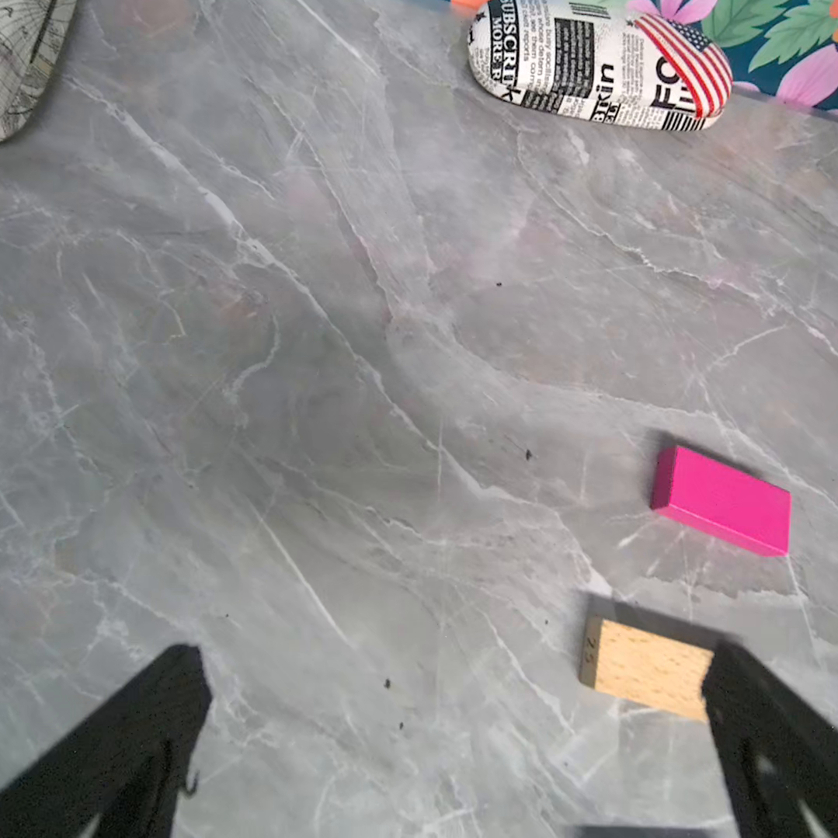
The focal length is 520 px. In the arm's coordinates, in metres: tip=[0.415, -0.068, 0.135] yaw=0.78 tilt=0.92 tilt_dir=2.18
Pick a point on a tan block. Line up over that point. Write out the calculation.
Tan block: pixel (651, 667)
Spot straight below the gripper: (403, 649)
Error right in the image ≈ 0.096 m
Error up in the image ≈ -0.007 m
Image right, in the arm's axes = (cos(yaw), sin(yaw)) = (cos(0.78), sin(0.78)) = (0.711, 0.703)
Image up, in the arm's axes = (-sin(yaw), cos(yaw)) = (-0.703, 0.711)
Move = error right × image right + error up × image up = 0.096 × (0.711, 0.703) + (-0.007) × (-0.703, 0.711) = (0.073, 0.063) m
Target = tip + move = (0.415, -0.068) + (0.073, 0.063) = (0.488, -0.005) m
Length of the move = √(0.073² + 0.063²) = 0.096 m
Lined up before the move (within 0.02 m)? 0.096 ≥ 0.02, so no
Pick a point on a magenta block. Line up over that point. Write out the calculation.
Magenta block: pixel (721, 498)
Spot straight below the gripper: (403, 649)
Error right in the image ≈ 0.140 m
Error up in the image ≈ 0.056 m
Image right, in the arm's axes = (cos(yaw), sin(yaw)) = (cos(0.78), sin(0.78)) = (0.711, 0.703)
Image up, in the arm's axes = (-sin(yaw), cos(yaw)) = (-0.703, 0.711)
Move = error right × image right + error up × image up = 0.140 × (0.711, 0.703) + 0.056 × (-0.703, 0.711) = (0.060, 0.138) m
Target = tip + move = (0.415, -0.068) + (0.060, 0.138) = (0.475, 0.070) m
Length of the move = √(0.060² + 0.138²) = 0.150 m
Lined up before the move (within 0.02 m)? 0.150 ≥ 0.02, so no
